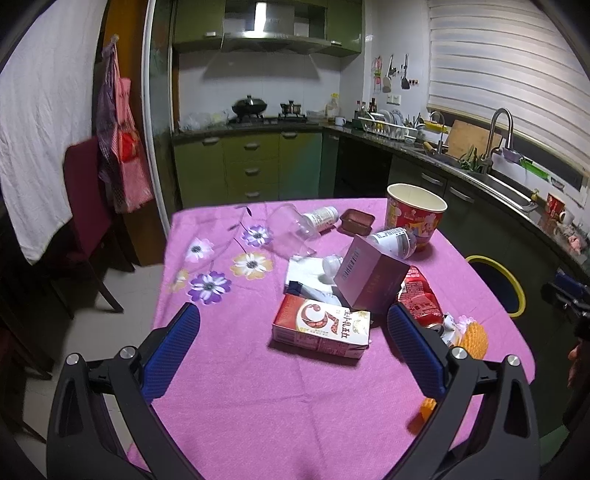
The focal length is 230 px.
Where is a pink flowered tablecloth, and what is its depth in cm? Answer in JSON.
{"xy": [229, 399], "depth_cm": 20.3}
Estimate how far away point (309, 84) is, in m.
2.03
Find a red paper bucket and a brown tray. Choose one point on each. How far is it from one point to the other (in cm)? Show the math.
Red paper bucket: pixel (415, 218), depth ≈ 39.0 cm
Brown tray: pixel (357, 220), depth ≈ 49.4 cm
Difference across the image ≈ 9.1 cm
Depth difference = 49.4 − 39.0 = 10.4 cm
Straight-line distance = √(difference across the image² + depth difference²) = √(9.1² + 10.4²) = 13.8 cm
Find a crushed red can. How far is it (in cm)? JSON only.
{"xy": [420, 301], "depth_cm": 26.2}
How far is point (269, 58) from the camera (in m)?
1.73
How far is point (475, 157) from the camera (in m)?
0.93
